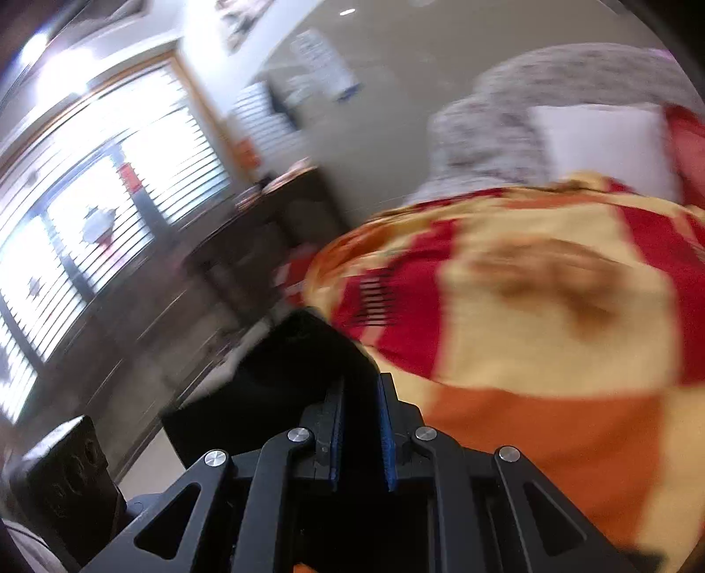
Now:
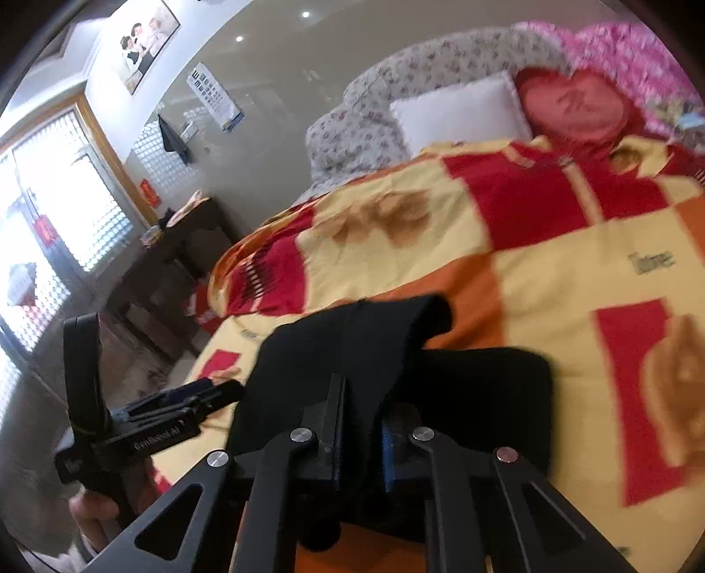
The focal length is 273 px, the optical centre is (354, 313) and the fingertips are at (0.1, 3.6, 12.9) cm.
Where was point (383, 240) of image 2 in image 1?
[559, 319]
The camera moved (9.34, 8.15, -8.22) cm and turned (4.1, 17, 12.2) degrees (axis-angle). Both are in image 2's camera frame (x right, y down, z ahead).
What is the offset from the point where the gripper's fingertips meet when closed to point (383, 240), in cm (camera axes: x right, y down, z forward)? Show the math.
Match in image 1: (559, 319)
Lens distortion: too large to triangulate
Estimated depth ~ 32.8 cm
Right of the camera ~ 3.6 cm
Down from the camera ~ -9.0 cm
Offset = (right, down, depth) - fingertips = (3.6, -9.0, 32.8) - (0.1, 3.6, 12.9) = (3.5, -12.6, 19.9) cm
Between the fingers? no
